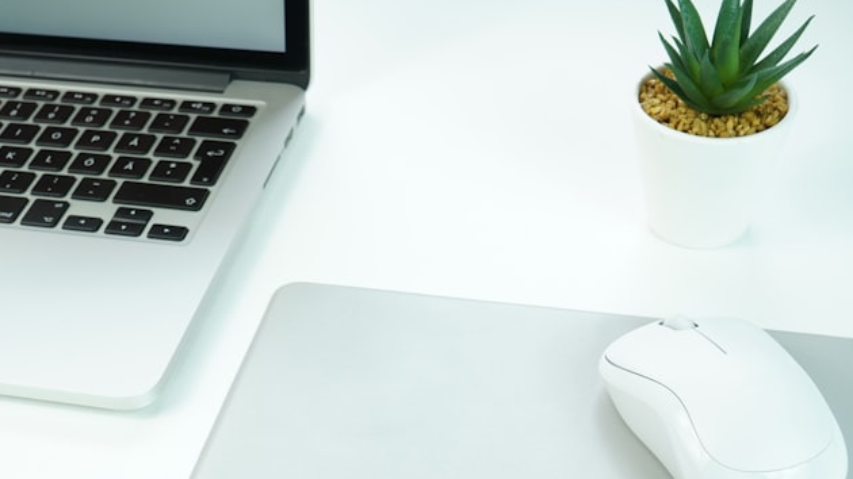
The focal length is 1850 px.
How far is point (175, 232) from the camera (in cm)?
80.0
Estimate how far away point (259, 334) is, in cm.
78.2
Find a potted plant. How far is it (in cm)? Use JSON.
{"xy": [712, 117], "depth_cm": 80.0}
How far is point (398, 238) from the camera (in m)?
0.842
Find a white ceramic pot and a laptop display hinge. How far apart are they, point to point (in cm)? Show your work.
White ceramic pot: pixel (704, 177), depth ≈ 80.2 cm
Laptop display hinge: pixel (16, 65), depth ≈ 90.1 cm
Gap across the image ≈ 32.2 cm
Depth gap = 90.1 - 80.2 = 9.9 cm
Distance = √(gap across the image² + depth gap²) = √(32.2² + 9.9²) = 33.7 cm
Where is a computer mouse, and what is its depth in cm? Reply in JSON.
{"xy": [729, 420], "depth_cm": 67.3}
